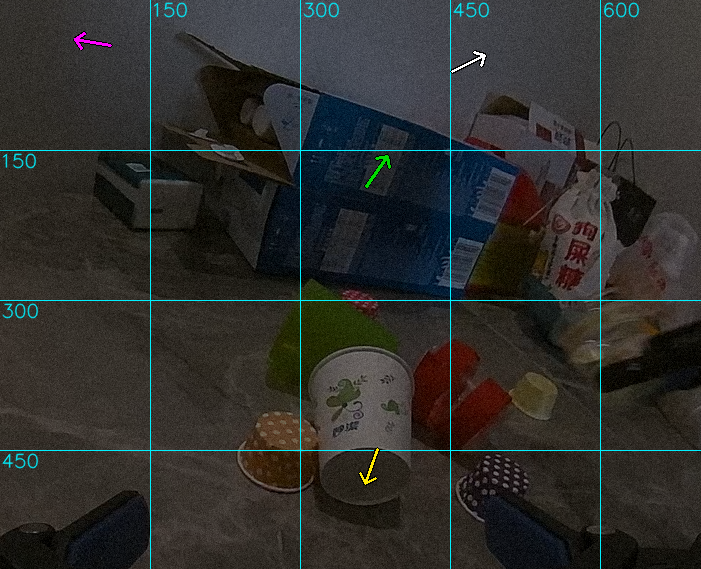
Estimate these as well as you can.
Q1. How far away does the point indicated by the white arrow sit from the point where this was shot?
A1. About 87.9 cm.

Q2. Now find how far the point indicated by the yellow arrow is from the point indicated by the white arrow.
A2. About 82.7 cm.

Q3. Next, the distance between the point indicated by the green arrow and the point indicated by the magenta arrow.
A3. About 41.6 cm.

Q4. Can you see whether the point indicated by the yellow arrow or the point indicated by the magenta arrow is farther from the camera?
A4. The point indicated by the magenta arrow.

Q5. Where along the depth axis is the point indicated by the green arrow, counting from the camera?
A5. About 56.3 cm.

